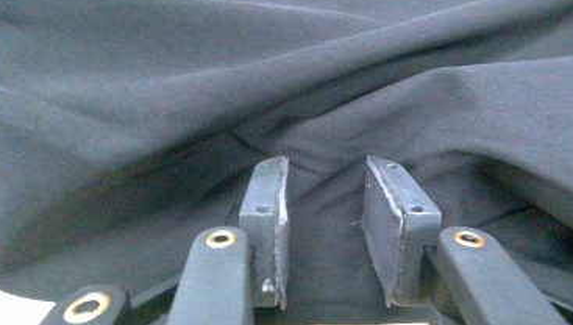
(1) How much distance separates the camera from pixel 231,97?
Solution: approximately 105 millimetres
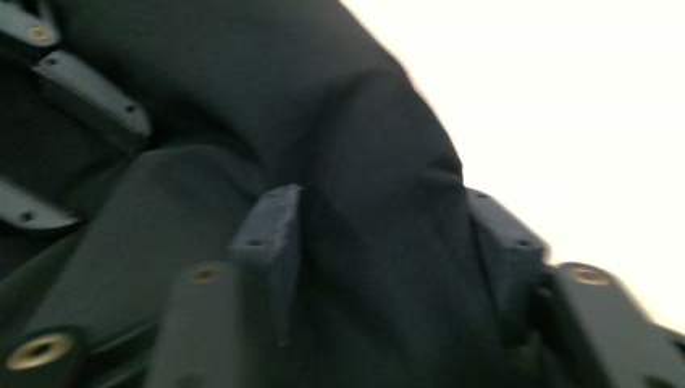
(2) How much distance separates the camera from pixel 310,157?
Solution: approximately 108 millimetres
